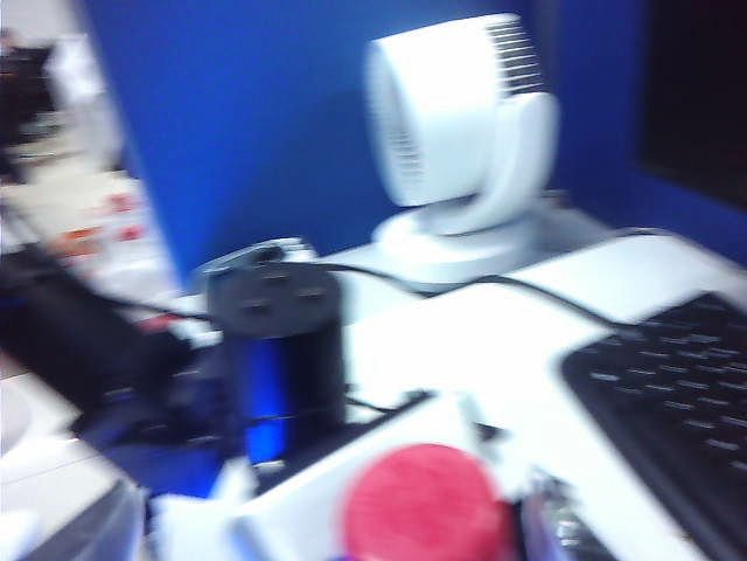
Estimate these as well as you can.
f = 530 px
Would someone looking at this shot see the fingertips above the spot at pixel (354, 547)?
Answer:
yes
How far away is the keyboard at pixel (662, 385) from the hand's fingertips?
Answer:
35.8 cm
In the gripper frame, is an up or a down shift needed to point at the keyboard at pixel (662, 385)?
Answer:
down
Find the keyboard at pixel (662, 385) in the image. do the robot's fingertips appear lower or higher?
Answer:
lower
